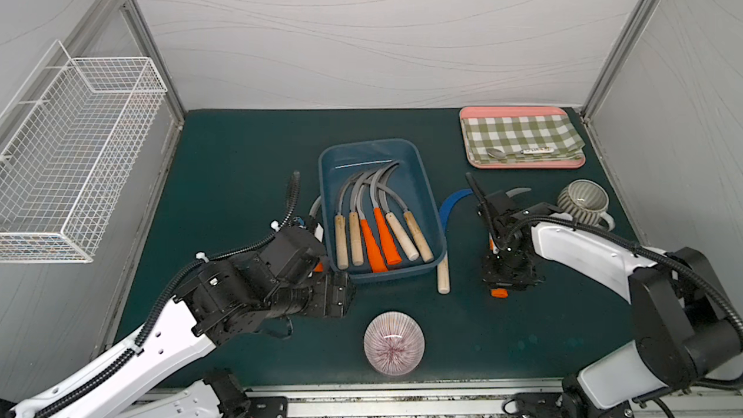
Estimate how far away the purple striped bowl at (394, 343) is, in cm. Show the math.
Endpoints: (371, 365), (416, 321)
Real span ~ 11.3 cm
Span in the image = sqrt((416 - 371)**2 + (365 - 321)**2) = 63 px
Focal length ~ 430 px
Distance = focal length * real span / span in the image = 430 * 11.3 / 63 = 77.1 cm
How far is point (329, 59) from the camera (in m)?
1.143
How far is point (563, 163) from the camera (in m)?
1.117
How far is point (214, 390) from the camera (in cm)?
64.6
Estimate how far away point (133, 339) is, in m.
0.443
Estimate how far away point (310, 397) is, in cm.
78.6
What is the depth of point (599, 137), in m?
1.248
